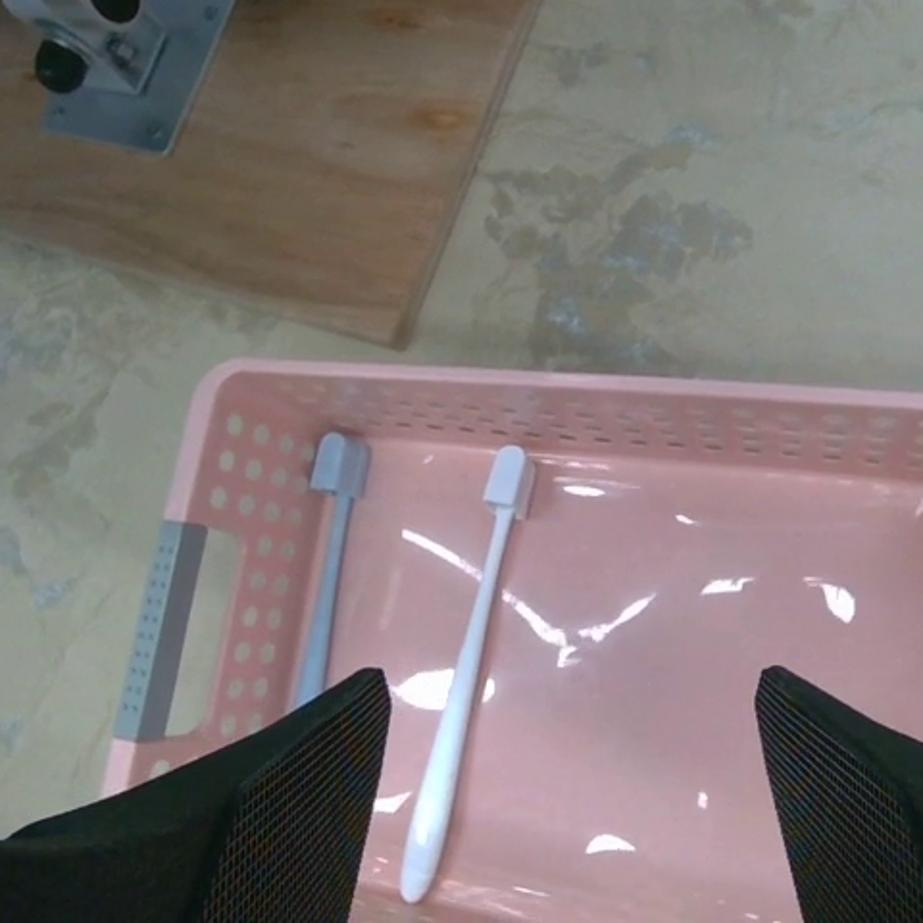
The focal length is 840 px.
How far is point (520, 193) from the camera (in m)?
0.40
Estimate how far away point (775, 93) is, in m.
0.38
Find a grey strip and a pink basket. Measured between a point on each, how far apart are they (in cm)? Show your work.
Grey strip: at (172, 581), depth: about 30.4 cm
Pink basket: at (795, 527), depth: about 33.2 cm
Gap across the image: about 23.6 cm
Depth gap = 33.2 - 30.4 = 2.8 cm
Distance = sqrt(gap across the image^2 + depth gap^2) = sqrt(23.6^2 + 2.8^2) = 23.8 cm
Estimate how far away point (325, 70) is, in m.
0.43
